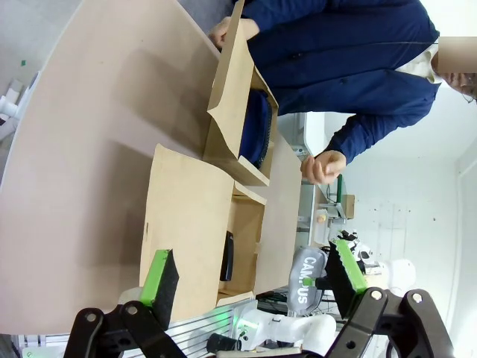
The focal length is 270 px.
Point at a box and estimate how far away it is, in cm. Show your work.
Position in the image: (196, 203)
Edge pixels: (190, 318), (211, 165)
Apparent size = √((211 - 190)² + (318 - 165)²) = 154 px
Real size ≈ 24.7 cm
Depth = focal length · real size / apparent size = 270 · 24.7 / 154 = 43.3 cm
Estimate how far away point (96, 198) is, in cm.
34.0
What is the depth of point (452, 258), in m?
2.62
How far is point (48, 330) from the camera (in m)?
0.25
